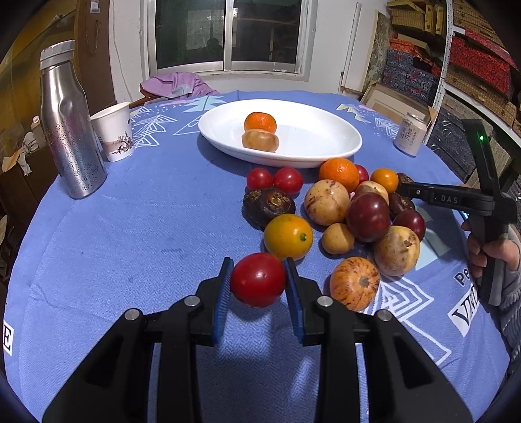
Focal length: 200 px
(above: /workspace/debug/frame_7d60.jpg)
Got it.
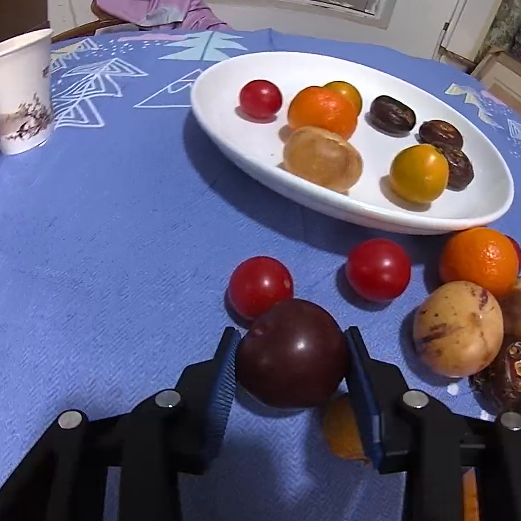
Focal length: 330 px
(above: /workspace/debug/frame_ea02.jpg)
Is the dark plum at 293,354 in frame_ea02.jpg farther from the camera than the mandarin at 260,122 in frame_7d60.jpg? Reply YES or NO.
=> NO
